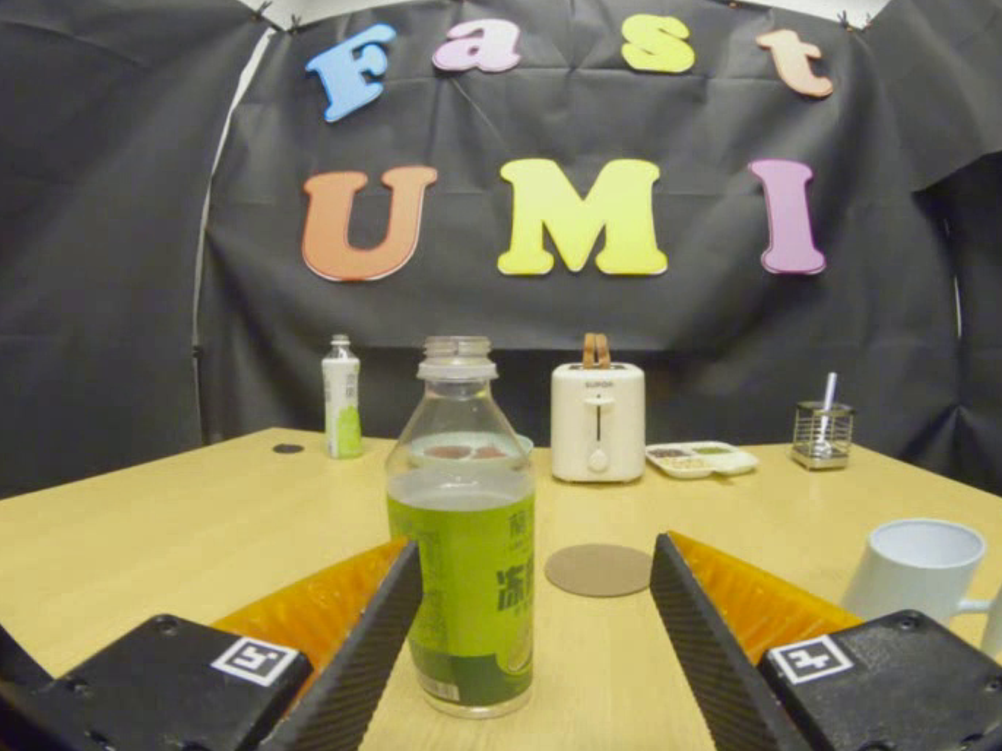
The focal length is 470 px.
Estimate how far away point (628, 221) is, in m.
0.91
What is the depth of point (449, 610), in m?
0.14
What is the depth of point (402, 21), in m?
0.92
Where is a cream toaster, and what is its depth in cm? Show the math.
Position in the image: (599, 421)
Edge pixels: (551, 408), (644, 408)
Size in pixels = 644 - 551 = 93 px
True size ≈ 12.2 cm
Depth = focal length × true size / size in pixels = 470 × 12.2 / 93 = 61.7 cm
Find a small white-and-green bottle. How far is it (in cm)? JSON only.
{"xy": [343, 398], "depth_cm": 68.3}
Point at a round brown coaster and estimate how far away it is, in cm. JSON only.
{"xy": [599, 569], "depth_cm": 33.5}
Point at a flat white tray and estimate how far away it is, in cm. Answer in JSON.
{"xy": [703, 458], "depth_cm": 63.9}
